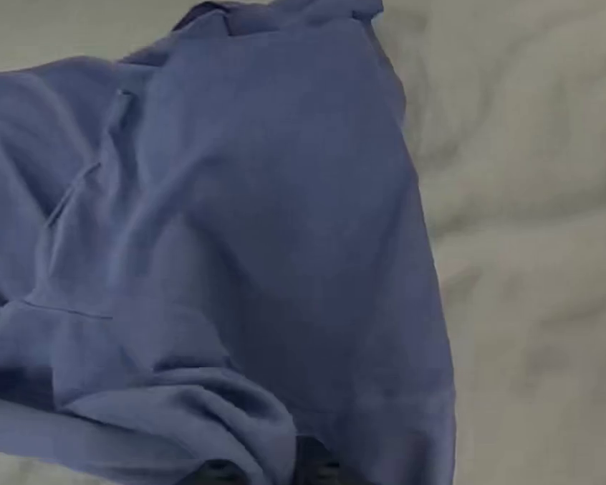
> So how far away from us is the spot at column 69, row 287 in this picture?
Depth: 17 cm.
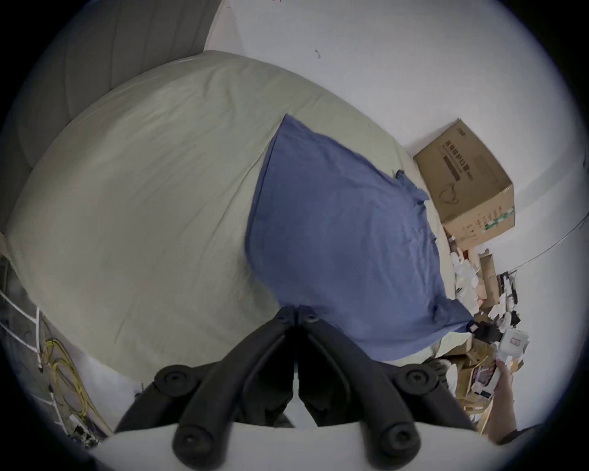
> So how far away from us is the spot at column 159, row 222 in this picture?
Depth: 17 cm.
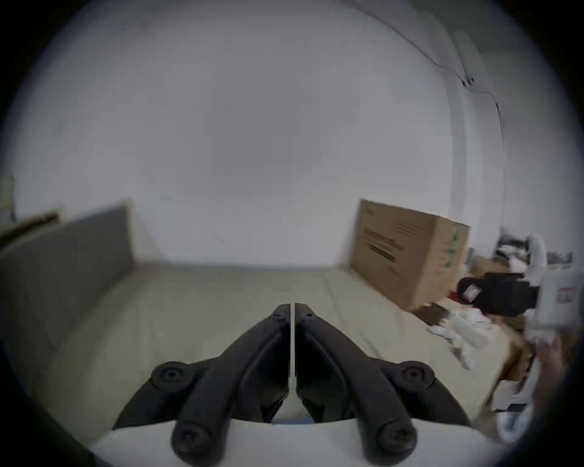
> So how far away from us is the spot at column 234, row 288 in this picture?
Depth: 78 cm.
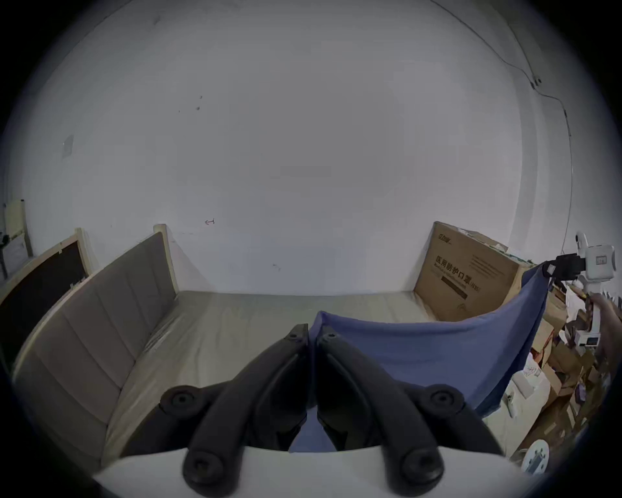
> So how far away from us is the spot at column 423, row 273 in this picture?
Depth: 107 cm.
